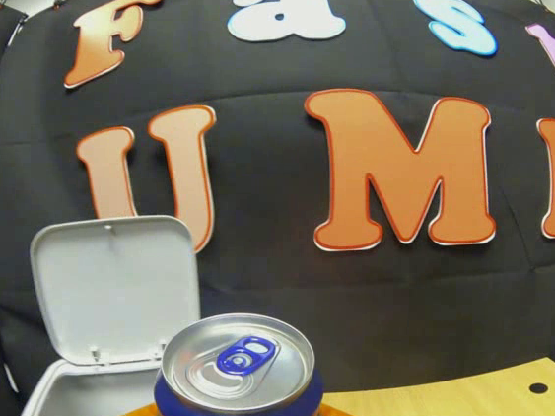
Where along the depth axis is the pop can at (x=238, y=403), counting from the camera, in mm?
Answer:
83 millimeters
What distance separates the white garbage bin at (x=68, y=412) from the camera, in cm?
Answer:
25.0 centimeters
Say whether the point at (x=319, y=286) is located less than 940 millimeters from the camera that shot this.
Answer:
Yes
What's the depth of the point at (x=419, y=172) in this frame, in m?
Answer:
0.510 meters
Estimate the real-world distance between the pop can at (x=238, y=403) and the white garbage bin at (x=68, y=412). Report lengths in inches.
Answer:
14.5 inches
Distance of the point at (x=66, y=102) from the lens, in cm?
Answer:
60.1 centimeters
